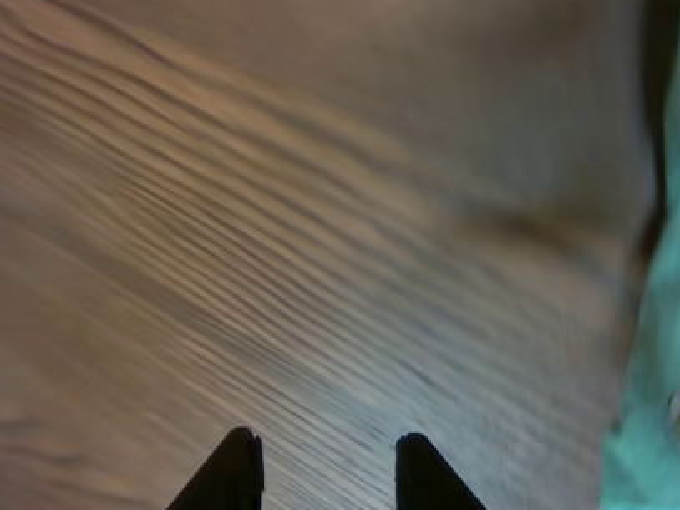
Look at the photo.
**Question:** If I'm looking through this camera, how far away is the spot at (132,285)? (Unit: inches) Just the number.
**Answer:** 7.3

**Question:** What is the Euclidean distance between the spot at (340,153) and the spot at (132,285)? (Unit: inches) Just the number.
**Answer:** 3.6

**Question:** At what distance from the camera does the spot at (517,273) appear? (Unit: inches) Just the number.
**Answer:** 5.2

**Question:** What is the true 3D distance from the spot at (385,445) to the spot at (35,126)? (Unit: inches) Just the number.
**Answer:** 6.2

**Question:** At what distance from the camera does the spot at (340,153) appear? (Unit: inches) Just the number.
**Answer:** 5.6

**Question:** Going by depth from the camera, is the spot at (35,126) the nearer one relative to the spot at (453,338)?
**Answer:** No

